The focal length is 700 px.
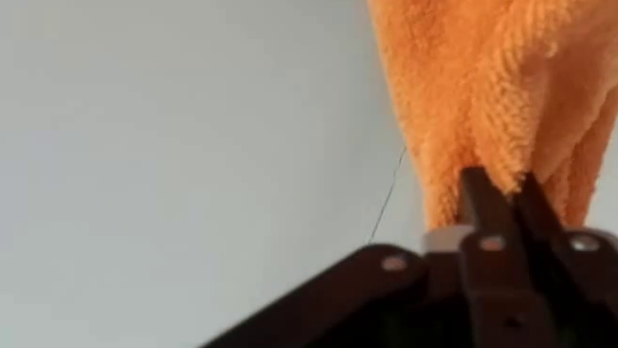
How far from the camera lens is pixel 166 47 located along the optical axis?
0.581 m

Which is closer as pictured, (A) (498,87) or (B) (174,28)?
(A) (498,87)

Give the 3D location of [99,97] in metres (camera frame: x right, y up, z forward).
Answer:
(-0.160, 0.060, 0.549)

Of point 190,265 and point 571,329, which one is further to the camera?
point 190,265

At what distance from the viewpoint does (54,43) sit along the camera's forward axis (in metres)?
0.515

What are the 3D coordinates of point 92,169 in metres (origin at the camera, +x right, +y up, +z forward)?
(-0.167, 0.004, 0.556)

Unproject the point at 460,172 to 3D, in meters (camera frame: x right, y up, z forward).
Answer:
(0.036, 0.000, 0.162)

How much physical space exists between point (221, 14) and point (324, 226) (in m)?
0.278

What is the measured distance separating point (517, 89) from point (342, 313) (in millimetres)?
72

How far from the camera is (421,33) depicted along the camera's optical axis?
0.175m

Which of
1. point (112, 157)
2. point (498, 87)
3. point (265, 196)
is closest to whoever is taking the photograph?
point (498, 87)

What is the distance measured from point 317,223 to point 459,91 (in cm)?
61.0

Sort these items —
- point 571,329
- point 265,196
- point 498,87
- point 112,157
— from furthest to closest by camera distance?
point 265,196 > point 112,157 > point 498,87 > point 571,329

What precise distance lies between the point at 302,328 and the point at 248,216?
0.589m

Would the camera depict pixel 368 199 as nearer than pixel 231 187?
No

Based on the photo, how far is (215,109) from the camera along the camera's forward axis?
2.072ft

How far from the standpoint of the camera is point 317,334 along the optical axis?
102 millimetres

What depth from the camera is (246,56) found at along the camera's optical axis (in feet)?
2.119

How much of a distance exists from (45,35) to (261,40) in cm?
20.5

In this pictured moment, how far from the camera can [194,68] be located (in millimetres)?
606

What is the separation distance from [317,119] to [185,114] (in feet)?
0.563

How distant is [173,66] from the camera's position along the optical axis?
1.934 feet

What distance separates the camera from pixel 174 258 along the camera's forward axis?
24.89 inches
